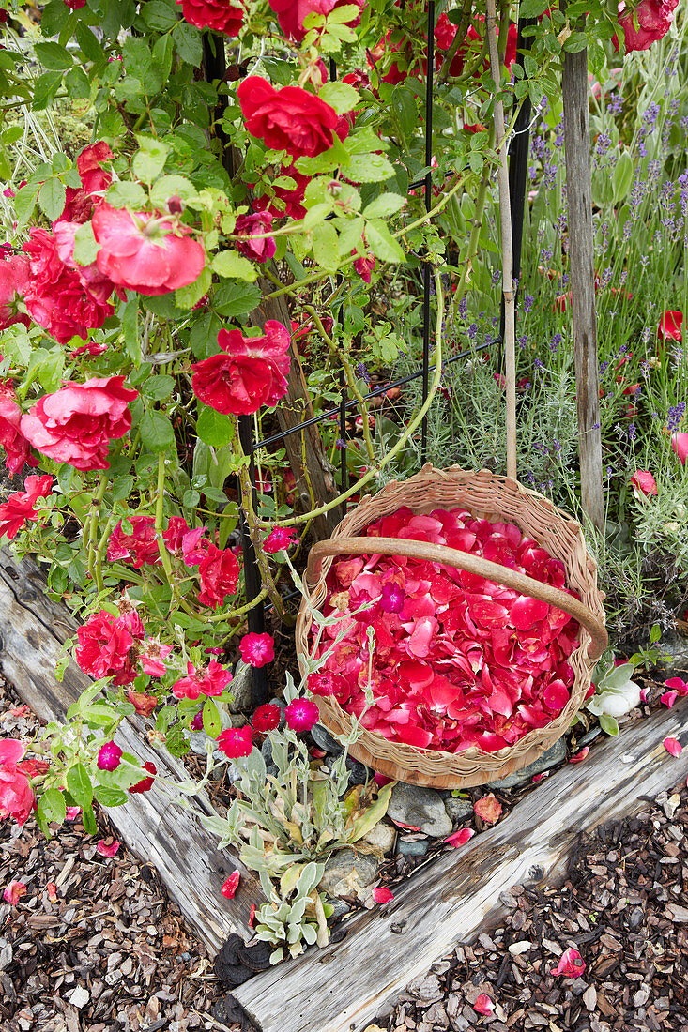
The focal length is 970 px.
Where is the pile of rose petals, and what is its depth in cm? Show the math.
Position in the image: (447, 637)
Opposite edges: (325, 604), (573, 674)
Apparent size = sqrt((573 - 325)^2 + (674 - 604)^2) = 258 px
Physical size: about 33.3 cm
Distance = focal length * physical size / apparent size = 970 * 33.3 / 258 = 125.2 cm
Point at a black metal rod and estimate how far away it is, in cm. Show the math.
Position in the image: (517, 166)
Opposite edges: (502, 337), (527, 18)
Apparent size = sqrt((527 - 502)^2 + (337 - 18)^2) = 320 px
Physical size: about 45.6 cm
Distance = focal length * physical size / apparent size = 970 * 45.6 / 320 = 138.2 cm
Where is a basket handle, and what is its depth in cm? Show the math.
Position in the image: (463, 565)
Opposite edges: (318, 542), (602, 620)
Apparent size = sqrt((602 - 318)^2 + (620 - 542)^2) = 295 px
Physical size: about 32.8 cm
Distance = focal length * physical size / apparent size = 970 * 32.8 / 295 = 107.9 cm
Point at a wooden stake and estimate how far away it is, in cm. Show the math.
Position in the image: (583, 277)
Opposite edges: (574, 53), (599, 528)
Apparent size = sqrt((599 - 574)^2 + (528 - 53)^2) = 476 px
Physical size: about 64.6 cm
Distance = focal length * physical size / apparent size = 970 * 64.6 / 476 = 131.6 cm
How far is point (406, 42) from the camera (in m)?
1.27
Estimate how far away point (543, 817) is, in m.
1.26
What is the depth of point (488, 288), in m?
1.68
